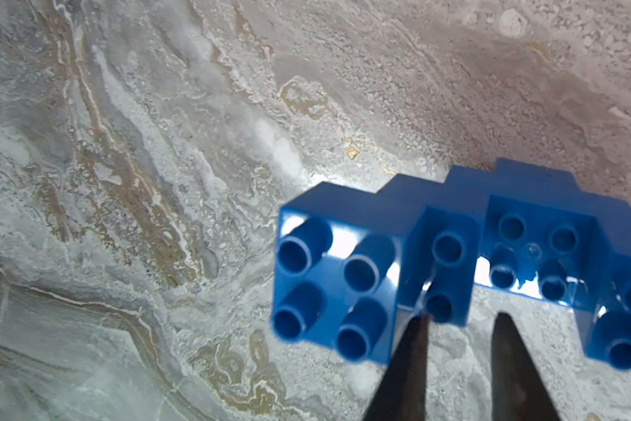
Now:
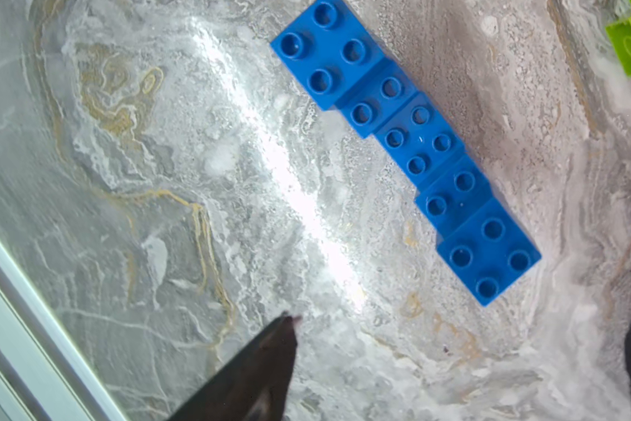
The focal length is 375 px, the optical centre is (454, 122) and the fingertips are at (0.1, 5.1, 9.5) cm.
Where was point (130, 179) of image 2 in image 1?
out of view
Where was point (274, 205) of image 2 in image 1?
[439, 386]
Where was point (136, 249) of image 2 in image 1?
out of view
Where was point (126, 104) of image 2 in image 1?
[256, 383]
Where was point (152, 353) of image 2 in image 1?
out of view
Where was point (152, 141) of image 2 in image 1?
[298, 399]
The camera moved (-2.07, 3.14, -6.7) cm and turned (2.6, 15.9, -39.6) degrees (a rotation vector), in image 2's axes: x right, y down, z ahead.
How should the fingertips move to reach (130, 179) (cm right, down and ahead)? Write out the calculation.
In image 1: out of view, so can't triangulate
Estimated depth ≈ 22.0 cm
Right of the camera ≈ -19.1 cm
Down from the camera ≈ 3.1 cm
From the fingertips = (right, down, depth) - fingertips = (-19.1, 3.1, 22.0) - (0.1, 5.1, 9.5) = (-19.2, -2.0, 12.5) cm
Would closing now pinch that exact spot? no
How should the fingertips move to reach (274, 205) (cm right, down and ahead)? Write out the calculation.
In image 1: (439, 386)
Lens distortion: small, but non-square pixels can throw off triangulation
Estimated depth ≈ 22.5 cm
Right of the camera ≈ -10.9 cm
Down from the camera ≈ 4.6 cm
From the fingertips = (right, down, depth) - fingertips = (-10.9, 4.6, 22.5) - (0.1, 5.1, 9.5) = (-11.0, -0.5, 13.0) cm
Would closing now pinch that exact spot? no
